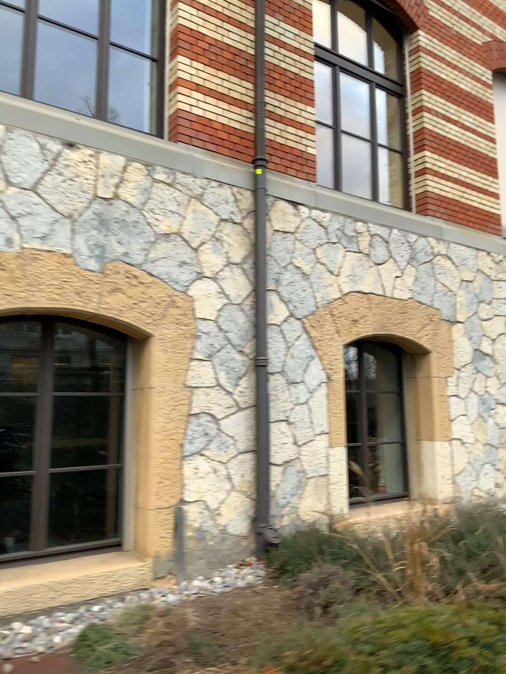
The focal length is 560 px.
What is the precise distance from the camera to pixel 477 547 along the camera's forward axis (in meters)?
3.67

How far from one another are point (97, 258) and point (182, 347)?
922mm

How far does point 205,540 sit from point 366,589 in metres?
1.29

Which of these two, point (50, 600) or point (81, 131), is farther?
point (81, 131)

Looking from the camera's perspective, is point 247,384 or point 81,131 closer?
point 81,131

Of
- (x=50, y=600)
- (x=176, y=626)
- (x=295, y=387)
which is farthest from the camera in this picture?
(x=295, y=387)

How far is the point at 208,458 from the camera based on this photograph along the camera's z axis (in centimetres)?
439

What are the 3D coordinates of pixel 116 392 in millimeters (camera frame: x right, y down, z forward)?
(-1055, 486, 4348)

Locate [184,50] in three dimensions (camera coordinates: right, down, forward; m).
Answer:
(-0.58, -2.41, 4.82)

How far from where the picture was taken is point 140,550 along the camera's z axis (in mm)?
4145

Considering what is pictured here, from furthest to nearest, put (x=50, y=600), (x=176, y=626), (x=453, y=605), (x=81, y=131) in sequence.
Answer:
(x=81, y=131), (x=50, y=600), (x=176, y=626), (x=453, y=605)

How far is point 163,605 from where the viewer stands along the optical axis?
143 inches

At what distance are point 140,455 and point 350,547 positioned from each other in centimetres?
166

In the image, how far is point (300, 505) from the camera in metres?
4.91

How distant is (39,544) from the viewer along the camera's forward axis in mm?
3938

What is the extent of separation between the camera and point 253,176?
490cm

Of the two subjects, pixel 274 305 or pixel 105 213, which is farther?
pixel 274 305

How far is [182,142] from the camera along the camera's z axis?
4723 mm

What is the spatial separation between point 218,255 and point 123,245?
83cm

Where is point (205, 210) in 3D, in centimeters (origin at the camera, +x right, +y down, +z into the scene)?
(-38, -99, 464)

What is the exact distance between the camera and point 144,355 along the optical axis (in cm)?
427

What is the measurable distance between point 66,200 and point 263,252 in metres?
1.69

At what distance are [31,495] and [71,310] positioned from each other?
4.40 feet
